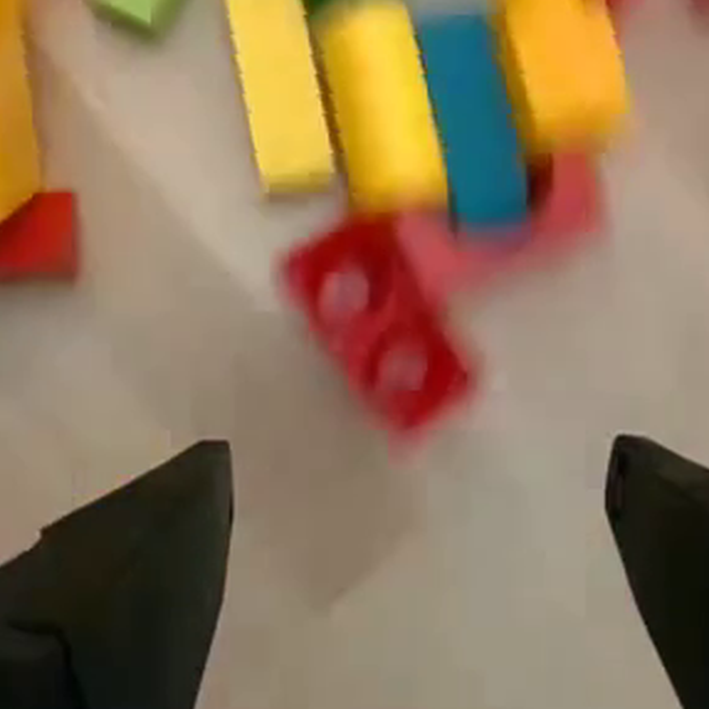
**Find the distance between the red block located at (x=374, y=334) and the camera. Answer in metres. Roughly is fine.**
0.24 m

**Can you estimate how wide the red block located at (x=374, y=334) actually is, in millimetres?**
36 mm

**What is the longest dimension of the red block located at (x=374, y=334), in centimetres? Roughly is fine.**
6 cm

